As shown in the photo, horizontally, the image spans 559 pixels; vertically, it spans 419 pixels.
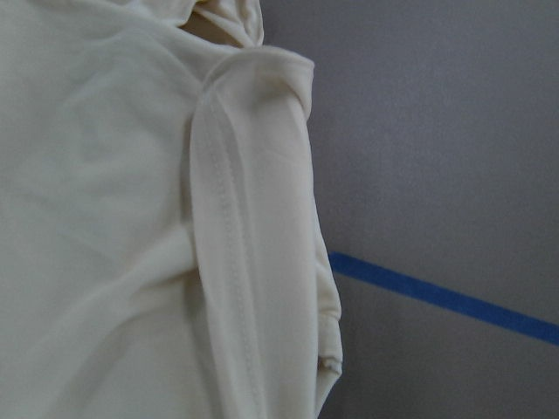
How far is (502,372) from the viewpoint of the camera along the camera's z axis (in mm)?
197

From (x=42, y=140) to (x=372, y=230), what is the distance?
0.17 meters

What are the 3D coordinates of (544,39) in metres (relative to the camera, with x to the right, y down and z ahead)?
(0.170, -0.108, 0.258)

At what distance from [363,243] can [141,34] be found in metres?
0.15

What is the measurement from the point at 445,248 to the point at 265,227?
3.78 inches

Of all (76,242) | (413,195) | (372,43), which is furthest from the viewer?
(372,43)

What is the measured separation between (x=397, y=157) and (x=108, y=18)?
0.17m

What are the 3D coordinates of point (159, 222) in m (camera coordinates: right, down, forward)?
(-0.057, 0.007, 0.188)

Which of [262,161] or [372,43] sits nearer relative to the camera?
[262,161]

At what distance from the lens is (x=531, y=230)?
219mm

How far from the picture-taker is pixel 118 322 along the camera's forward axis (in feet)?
0.56

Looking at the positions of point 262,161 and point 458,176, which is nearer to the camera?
point 262,161

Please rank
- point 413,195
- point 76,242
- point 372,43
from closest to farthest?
point 76,242
point 413,195
point 372,43

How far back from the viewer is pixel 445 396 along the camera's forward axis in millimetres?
191

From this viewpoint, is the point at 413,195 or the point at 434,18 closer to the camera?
the point at 413,195

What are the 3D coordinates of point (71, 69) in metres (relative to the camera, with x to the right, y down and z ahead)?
(-0.103, -0.068, 0.199)

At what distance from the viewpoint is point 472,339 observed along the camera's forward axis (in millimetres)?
200

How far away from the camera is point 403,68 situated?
0.782 feet

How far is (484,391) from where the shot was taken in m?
0.19

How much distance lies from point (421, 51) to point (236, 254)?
0.548 feet

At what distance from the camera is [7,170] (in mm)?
191

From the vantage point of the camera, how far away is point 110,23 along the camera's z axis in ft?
0.66

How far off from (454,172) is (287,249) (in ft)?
0.35
